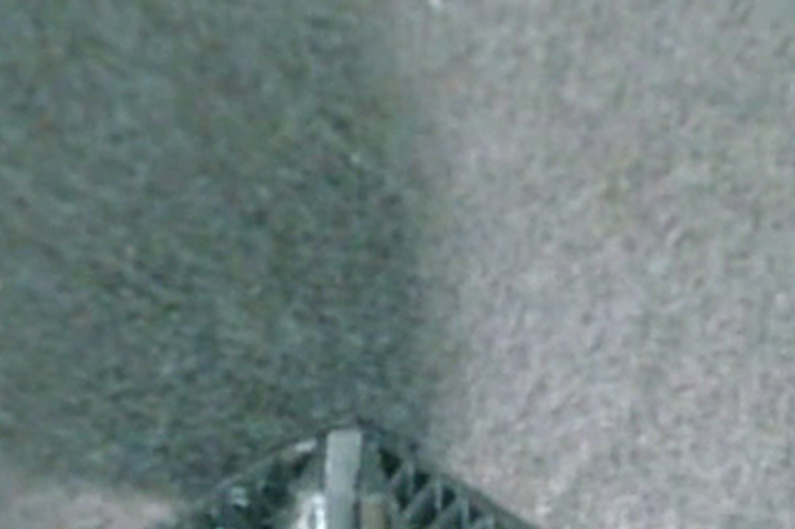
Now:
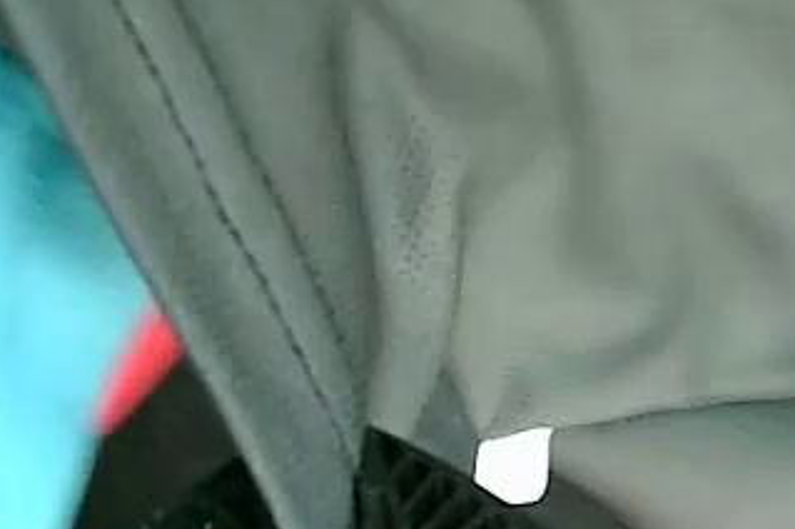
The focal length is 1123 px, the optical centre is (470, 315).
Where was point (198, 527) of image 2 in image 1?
on the gripper
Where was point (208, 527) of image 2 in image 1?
on the gripper
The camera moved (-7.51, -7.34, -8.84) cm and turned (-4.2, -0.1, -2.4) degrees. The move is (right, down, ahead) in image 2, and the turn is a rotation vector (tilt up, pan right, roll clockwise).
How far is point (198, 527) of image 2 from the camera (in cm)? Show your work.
In image 1: it moves with the camera, so can't triangulate
Depth by eye ≈ 10.3 cm
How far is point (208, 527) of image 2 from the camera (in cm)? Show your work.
In image 1: it moves with the camera, so can't triangulate
Depth by eye ≈ 10.3 cm
